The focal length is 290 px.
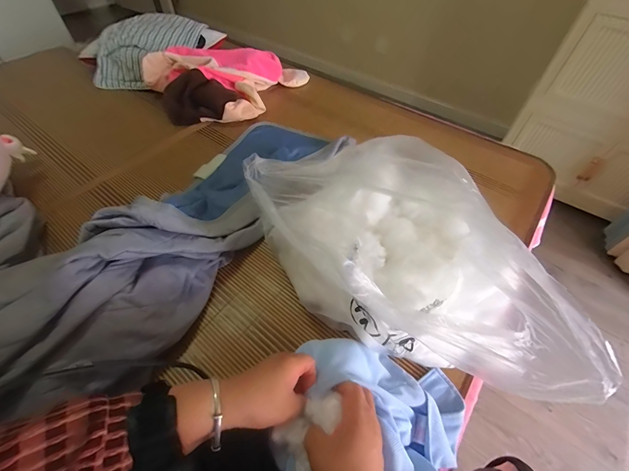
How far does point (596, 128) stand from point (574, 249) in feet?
1.719

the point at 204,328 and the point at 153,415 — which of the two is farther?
the point at 204,328

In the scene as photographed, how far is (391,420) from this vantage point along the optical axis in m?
0.352

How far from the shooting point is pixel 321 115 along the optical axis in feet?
3.574

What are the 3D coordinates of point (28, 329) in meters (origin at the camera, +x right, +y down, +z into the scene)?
(-0.368, 0.121, 0.378)

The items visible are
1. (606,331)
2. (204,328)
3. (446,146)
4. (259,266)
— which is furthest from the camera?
(606,331)

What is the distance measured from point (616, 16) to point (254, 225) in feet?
4.703

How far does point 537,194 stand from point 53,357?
39.85 inches

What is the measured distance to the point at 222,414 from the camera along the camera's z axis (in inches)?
10.55

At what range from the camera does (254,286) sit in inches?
22.42

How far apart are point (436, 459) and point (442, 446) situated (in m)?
0.018

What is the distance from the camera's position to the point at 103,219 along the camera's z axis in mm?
478

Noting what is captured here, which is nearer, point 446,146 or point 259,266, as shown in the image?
point 259,266

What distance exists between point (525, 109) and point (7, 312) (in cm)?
177.3

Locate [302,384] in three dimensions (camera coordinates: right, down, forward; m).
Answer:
(-0.014, 0.168, 0.331)

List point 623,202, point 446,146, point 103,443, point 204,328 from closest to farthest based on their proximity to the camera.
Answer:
point 103,443
point 204,328
point 446,146
point 623,202

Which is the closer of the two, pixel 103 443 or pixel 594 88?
pixel 103 443

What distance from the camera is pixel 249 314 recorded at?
533mm

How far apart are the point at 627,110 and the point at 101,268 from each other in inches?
68.96

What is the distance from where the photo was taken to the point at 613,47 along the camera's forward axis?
1.057 metres

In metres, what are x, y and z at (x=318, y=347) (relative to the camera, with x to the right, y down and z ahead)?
(0.006, 0.151, 0.395)

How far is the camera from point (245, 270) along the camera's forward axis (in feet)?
1.930

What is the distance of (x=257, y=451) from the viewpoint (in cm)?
35.2
